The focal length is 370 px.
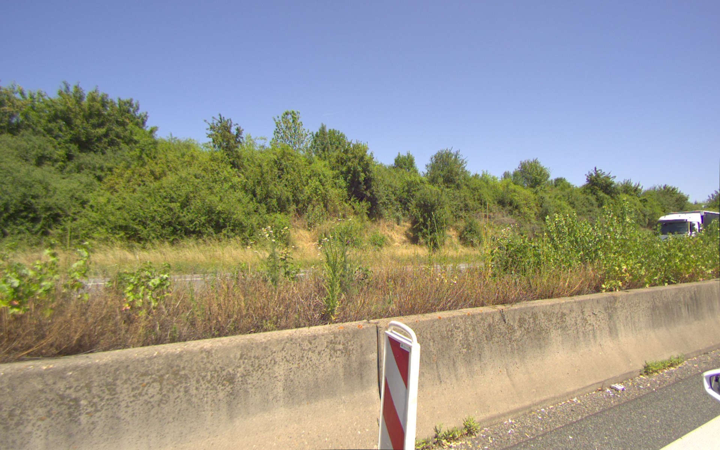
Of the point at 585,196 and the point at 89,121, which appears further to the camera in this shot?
the point at 585,196

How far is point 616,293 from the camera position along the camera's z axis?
4120 millimetres

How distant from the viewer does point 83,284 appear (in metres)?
3.05

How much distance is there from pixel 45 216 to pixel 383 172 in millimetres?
24182

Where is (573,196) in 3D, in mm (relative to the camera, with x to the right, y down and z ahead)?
(26620, -3811, 46597)

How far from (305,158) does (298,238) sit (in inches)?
324

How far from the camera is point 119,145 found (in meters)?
21.8

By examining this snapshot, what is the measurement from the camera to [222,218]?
74.7 feet

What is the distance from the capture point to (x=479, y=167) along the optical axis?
46548 mm

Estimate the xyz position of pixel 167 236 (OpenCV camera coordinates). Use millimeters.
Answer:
(-11271, 470, 21244)

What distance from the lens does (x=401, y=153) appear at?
44963 millimetres

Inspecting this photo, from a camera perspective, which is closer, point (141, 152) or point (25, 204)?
point (25, 204)

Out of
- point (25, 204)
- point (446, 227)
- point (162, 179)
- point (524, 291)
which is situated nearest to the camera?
point (524, 291)

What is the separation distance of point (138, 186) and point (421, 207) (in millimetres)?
20061

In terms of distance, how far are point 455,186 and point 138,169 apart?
90.2ft

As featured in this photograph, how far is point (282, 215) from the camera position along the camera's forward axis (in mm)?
24932

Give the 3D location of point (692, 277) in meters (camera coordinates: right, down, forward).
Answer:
(4.84, 0.71, 5.42)

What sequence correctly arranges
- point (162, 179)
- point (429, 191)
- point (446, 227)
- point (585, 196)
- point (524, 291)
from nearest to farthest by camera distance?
point (524, 291)
point (162, 179)
point (429, 191)
point (446, 227)
point (585, 196)

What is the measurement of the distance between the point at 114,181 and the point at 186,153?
5.08 meters

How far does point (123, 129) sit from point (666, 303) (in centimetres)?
2818

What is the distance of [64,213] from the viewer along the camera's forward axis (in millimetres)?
19275

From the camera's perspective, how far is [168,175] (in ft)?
75.0

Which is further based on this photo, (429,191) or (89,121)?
(429,191)
